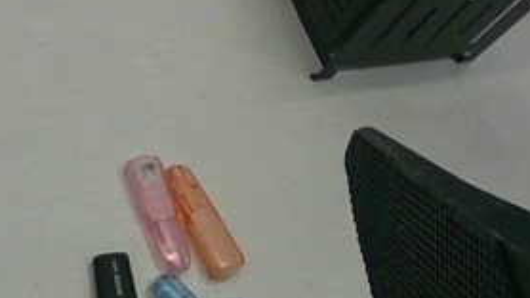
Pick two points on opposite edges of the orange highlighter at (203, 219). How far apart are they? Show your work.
Physical span: about 8.6 cm
Edges: (175, 164), (231, 275)
Span in pixels = sqrt((231 - 175)^2 + (275 - 164)^2) = 124 px
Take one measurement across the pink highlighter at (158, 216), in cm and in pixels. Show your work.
Physical span: about 8.2 cm
Edges: (139, 157), (177, 271)
Span in pixels = sqrt((177 - 139)^2 + (271 - 157)^2) = 120 px
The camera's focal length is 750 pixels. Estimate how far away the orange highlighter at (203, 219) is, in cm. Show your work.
Distance = focal length * physical span / span in pixels = 750 * 8.6 / 124 = 52.0 cm
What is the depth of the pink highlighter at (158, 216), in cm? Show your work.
Distance = focal length * physical span / span in pixels = 750 * 8.2 / 120 = 51.2 cm
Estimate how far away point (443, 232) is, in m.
0.101
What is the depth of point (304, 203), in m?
0.564
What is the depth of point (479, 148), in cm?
65.3
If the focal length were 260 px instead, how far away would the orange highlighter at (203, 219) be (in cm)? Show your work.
Distance = focal length * physical span / span in pixels = 260 * 8.6 / 124 = 18.0 cm
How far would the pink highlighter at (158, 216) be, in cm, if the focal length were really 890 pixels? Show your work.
Distance = focal length * physical span / span in pixels = 890 * 8.2 / 120 = 60.8 cm
